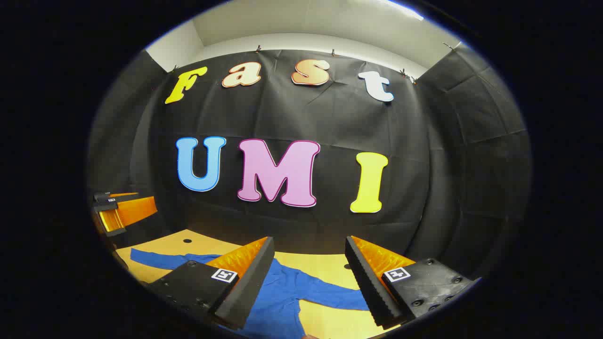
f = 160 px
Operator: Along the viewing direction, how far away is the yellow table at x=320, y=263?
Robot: 23.1 in
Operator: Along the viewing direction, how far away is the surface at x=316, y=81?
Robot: 24.3 in
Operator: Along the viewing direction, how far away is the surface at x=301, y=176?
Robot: 24.5 in
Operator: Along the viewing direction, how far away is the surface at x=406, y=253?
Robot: 24.2 in
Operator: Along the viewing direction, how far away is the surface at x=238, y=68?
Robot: 24.5 in
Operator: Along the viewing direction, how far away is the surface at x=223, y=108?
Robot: 24.5 in
